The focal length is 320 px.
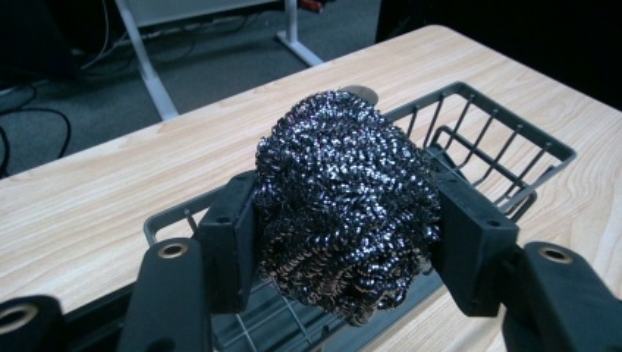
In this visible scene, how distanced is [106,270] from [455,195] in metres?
0.26

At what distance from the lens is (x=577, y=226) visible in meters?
0.28

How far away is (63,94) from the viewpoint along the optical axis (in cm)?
150.6

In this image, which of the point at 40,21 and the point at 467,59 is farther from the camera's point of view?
the point at 40,21

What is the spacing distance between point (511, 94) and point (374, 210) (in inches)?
16.88

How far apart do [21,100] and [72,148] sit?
19.22 inches

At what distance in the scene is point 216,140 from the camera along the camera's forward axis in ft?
1.10

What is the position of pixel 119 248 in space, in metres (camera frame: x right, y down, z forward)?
(-0.153, 0.058, 0.252)

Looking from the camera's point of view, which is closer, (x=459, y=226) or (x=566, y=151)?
(x=459, y=226)

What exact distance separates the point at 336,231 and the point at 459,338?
0.669 ft

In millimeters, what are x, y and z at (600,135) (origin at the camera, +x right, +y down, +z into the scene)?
(327, -46, 357)

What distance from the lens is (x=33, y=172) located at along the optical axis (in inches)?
11.78

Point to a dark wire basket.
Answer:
(506, 147)

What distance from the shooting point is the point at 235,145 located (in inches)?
13.06

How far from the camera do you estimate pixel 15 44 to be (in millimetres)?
1225

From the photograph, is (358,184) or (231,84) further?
(231,84)

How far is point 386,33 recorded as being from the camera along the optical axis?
1022 millimetres

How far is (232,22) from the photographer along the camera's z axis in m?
2.07
